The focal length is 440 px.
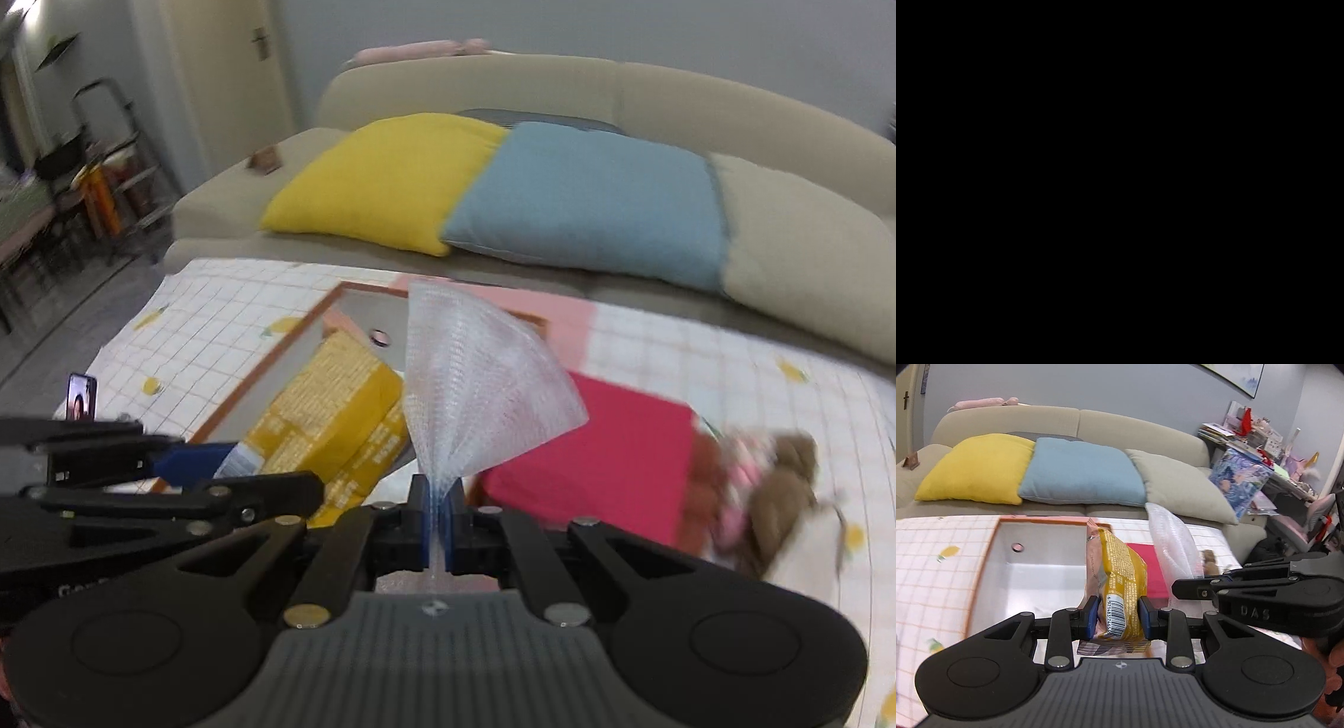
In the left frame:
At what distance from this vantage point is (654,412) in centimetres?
28.0

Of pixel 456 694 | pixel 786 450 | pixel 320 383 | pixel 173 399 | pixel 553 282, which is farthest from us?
pixel 553 282

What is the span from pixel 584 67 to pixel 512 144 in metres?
0.552

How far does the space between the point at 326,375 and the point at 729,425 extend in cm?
41.0

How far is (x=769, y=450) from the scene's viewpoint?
0.279 metres

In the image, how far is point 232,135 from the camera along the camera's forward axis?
7.254 ft

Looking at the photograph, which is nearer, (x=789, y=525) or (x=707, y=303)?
(x=789, y=525)

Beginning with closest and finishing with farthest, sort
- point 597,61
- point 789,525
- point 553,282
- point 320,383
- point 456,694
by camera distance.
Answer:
point 456,694 → point 320,383 → point 789,525 → point 553,282 → point 597,61

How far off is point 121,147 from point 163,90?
471 mm

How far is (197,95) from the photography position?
187.2 centimetres

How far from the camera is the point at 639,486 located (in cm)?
24.2

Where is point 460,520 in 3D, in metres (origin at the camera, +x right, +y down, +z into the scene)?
(0.003, 0.037, 0.102)

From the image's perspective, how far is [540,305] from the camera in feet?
1.865

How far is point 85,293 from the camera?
186.7cm

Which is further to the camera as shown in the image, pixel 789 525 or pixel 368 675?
pixel 789 525

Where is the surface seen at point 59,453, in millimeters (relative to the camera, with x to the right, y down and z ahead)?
(-144, 32, 115)

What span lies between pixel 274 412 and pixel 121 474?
0.074m

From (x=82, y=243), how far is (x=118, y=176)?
75.7 centimetres

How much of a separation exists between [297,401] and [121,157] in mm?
2761

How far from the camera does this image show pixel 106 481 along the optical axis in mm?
134

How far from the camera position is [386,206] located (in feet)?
2.230

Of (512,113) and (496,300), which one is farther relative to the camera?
(512,113)

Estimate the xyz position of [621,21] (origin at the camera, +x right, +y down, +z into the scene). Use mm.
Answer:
(515, -1007, 935)
